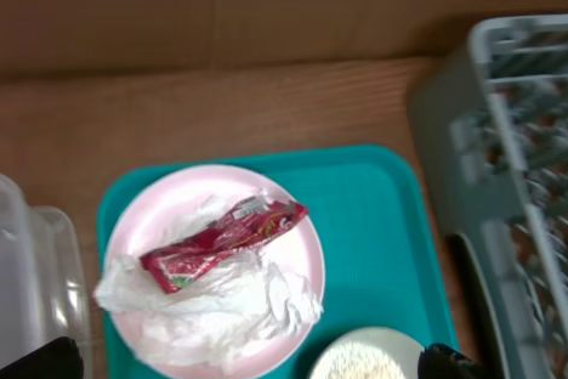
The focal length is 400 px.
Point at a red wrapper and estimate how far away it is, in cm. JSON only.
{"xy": [257, 220], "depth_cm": 33.6}
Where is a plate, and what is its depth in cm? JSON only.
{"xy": [171, 198], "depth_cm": 35.7}
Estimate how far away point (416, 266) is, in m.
0.382
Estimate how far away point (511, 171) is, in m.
0.313
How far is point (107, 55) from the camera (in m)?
0.362
